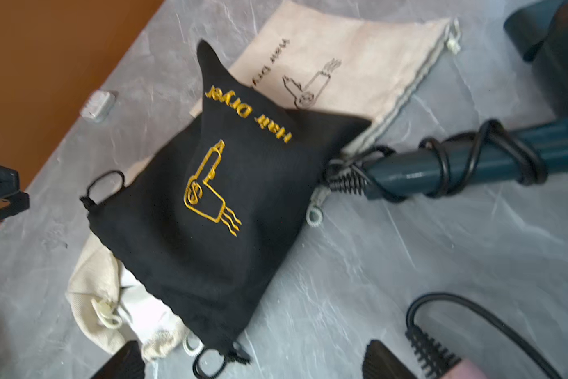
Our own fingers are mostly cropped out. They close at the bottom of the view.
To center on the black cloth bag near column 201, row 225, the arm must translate left.
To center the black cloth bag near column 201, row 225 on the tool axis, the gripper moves 4.4 cm left and 3.6 cm down.
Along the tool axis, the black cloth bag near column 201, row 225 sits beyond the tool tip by 13.7 cm.
